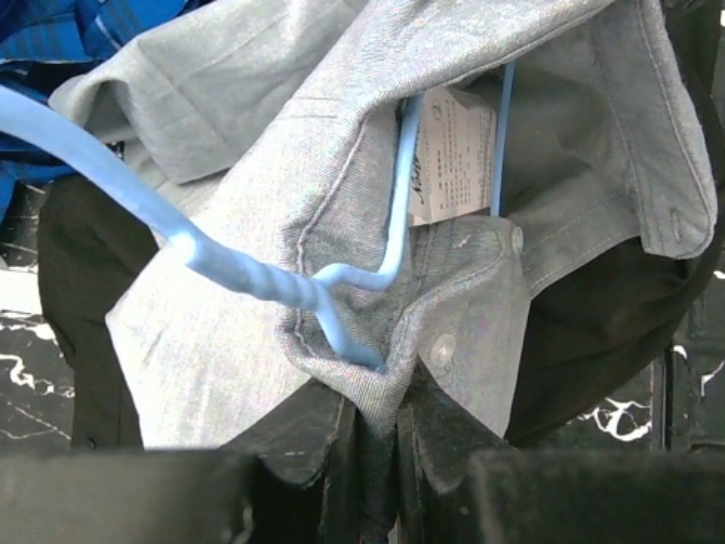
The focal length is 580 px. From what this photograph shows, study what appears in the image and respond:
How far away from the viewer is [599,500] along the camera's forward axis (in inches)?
1.25

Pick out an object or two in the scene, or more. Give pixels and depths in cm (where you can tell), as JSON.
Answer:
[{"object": "shirt", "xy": [368, 143], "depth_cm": 11.8}, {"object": "hanger", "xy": [205, 249]}]

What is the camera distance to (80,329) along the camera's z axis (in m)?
0.430

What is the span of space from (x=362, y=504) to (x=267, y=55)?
289 mm

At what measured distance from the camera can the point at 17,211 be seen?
46.6cm

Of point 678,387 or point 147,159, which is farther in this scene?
point 147,159

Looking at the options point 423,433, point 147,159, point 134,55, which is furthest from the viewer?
point 147,159

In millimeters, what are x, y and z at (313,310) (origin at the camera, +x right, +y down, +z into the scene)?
(-9, 7, 105)

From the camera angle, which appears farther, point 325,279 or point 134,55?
point 134,55

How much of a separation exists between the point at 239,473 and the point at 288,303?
0.064 m

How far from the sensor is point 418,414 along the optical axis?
0.097 meters

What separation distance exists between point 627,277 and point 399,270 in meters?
0.237

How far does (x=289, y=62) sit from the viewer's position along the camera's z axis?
336 mm

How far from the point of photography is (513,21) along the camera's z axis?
11.7 centimetres

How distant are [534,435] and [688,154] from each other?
0.242 metres

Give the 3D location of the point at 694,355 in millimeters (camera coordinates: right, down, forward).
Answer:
(217, 54, 368)

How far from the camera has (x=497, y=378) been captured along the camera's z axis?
0.689 feet

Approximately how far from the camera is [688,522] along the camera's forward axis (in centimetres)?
3.1
